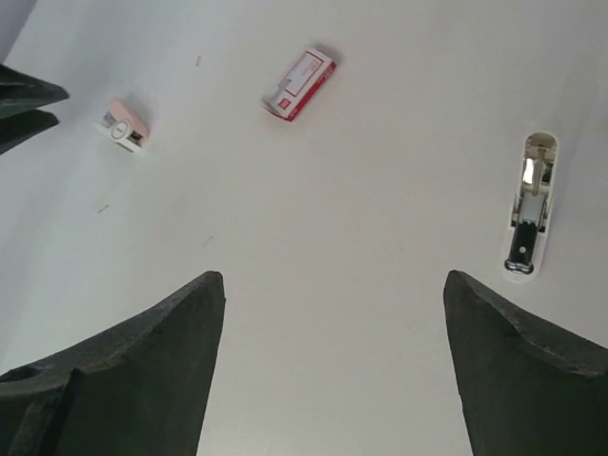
Estimate how far the surface at column 240, row 64 lies from the surface at column 33, row 80 in the physical scene. -> 7.6 in
Is it the surface at column 237, row 405 or the surface at column 33, row 80 that's closer to the camera? -> the surface at column 237, row 405
From where the camera is, is the surface at column 163, row 80 the more distant one compared to the surface at column 283, row 140? Answer yes or no. -> yes
camera to the surface at column 43, row 118 distance pls -> 19.5 in
I'm checking: the surface at column 240, row 64 further than 40 in from the camera? Answer yes or no. -> no
What distance separates the surface at column 283, row 140 from the surface at column 213, row 63? -> 5.5 in
Depth estimate for the surface at column 213, row 63, please. -> 20.1 in
